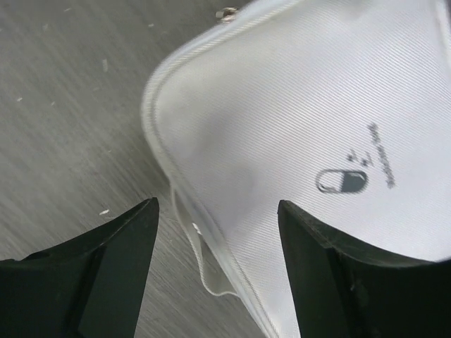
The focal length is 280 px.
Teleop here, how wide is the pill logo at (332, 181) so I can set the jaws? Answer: A grasp on the pill logo at (332, 181) requires a jaw opening of about 17 millimetres.
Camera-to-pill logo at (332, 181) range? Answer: In camera coordinates, the pill logo at (332, 181) has a depth of 193 millimetres.
